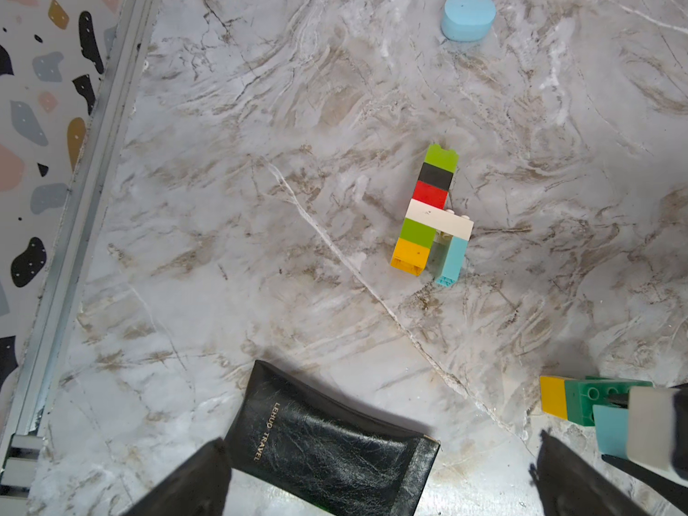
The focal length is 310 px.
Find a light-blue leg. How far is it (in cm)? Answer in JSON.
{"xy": [451, 257], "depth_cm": 29.5}
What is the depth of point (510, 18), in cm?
39.1
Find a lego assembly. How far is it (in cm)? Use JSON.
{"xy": [429, 212], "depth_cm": 30.1}
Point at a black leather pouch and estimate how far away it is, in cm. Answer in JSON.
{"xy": [328, 455], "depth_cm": 26.8}
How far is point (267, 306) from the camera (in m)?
0.307
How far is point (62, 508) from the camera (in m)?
0.266
